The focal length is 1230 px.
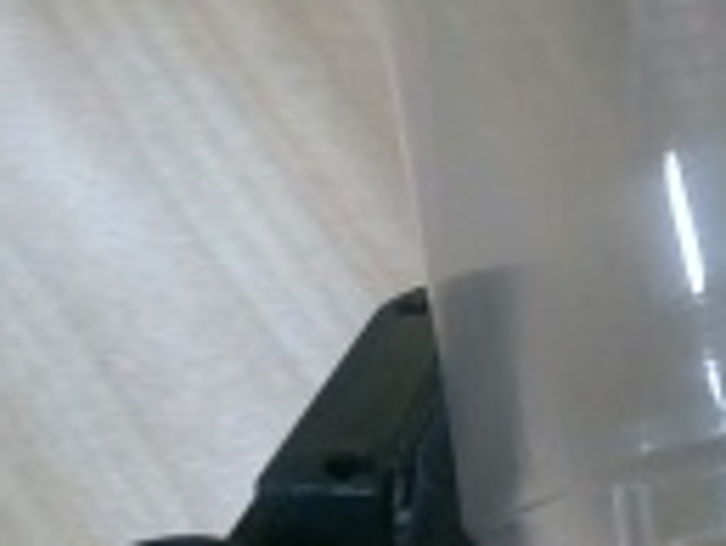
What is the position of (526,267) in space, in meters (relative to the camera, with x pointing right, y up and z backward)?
(0.011, 0.000, -0.081)

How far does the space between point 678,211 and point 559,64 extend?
0.01 meters

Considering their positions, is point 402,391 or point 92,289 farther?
point 92,289

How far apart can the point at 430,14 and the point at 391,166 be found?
7.3cm

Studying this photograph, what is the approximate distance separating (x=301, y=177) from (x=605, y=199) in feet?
0.29

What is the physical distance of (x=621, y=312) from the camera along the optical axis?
76mm

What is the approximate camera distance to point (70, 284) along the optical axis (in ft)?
0.56

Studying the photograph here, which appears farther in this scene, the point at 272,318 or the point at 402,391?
the point at 272,318

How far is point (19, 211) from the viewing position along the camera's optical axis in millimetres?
172

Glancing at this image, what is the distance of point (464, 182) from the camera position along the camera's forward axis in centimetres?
8.7

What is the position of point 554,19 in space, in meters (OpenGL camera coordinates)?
(0.013, 0.017, -0.081)

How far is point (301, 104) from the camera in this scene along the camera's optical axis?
0.17 meters

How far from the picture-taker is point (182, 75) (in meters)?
0.17

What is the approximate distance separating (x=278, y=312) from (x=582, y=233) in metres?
0.09

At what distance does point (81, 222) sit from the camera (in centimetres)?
17.0

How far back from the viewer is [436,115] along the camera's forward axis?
89mm

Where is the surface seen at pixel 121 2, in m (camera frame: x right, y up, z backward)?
(-0.030, 0.035, -0.171)

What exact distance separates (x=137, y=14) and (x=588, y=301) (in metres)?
0.11

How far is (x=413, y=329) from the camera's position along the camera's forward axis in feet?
0.32

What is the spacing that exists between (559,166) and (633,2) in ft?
0.04
